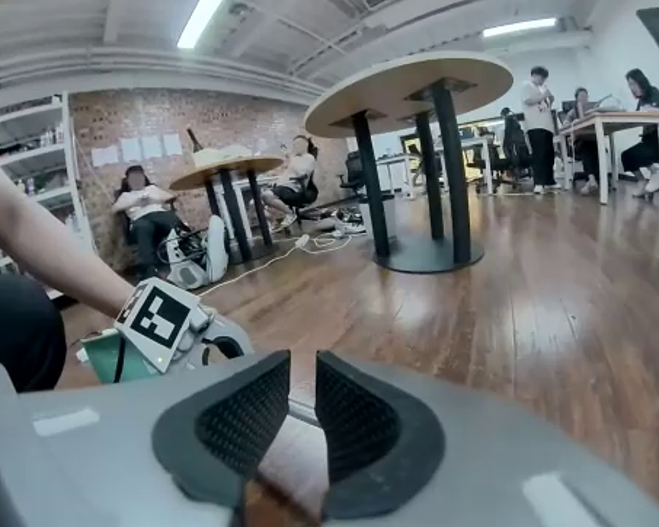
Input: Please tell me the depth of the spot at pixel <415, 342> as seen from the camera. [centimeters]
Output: The camera is 53.2 cm from the spot at pixel <415, 342>.
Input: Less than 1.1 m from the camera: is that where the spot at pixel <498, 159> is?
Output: Nope.
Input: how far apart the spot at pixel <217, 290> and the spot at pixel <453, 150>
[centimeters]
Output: It's about 129.1 cm.
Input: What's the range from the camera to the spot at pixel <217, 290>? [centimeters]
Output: Roughly 111.5 cm.
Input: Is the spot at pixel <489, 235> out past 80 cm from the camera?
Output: Yep.
